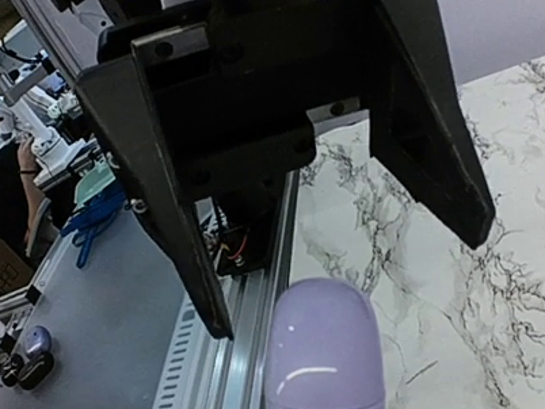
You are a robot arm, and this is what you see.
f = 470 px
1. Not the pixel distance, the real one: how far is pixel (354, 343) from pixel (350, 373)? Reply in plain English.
Roughly 0.5 centimetres in a straight line.
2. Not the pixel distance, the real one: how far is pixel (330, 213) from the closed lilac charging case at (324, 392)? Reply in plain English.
Roughly 46.1 centimetres in a straight line.
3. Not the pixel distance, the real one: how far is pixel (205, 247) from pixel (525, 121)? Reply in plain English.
Roughly 48.0 centimetres in a straight line.
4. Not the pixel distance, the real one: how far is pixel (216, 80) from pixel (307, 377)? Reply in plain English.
Roughly 11.3 centimetres in a straight line.
